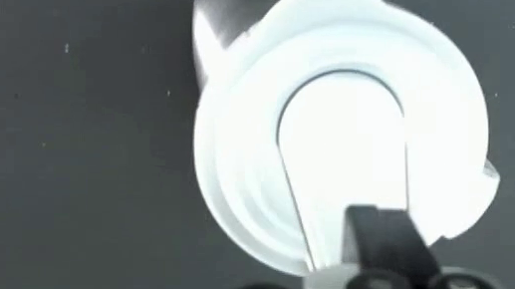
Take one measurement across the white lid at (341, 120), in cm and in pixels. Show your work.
Actual size ≈ 8.4 cm
Opposite edges: (195, 157), (479, 87)
Apparent size = √((479 − 195)² + (157 − 87)²) = 292 px
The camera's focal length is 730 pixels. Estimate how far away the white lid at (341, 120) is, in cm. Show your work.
Distance from the camera = focal length × actual size ÷ apparent size = 730 × 8.4 ÷ 292 = 21.0 cm
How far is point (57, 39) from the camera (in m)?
0.43
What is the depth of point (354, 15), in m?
0.20
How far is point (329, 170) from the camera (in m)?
0.21
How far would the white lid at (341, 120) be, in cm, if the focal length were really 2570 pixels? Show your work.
Distance from the camera = focal length × actual size ÷ apparent size = 2570 × 8.4 ÷ 292 = 73.9 cm
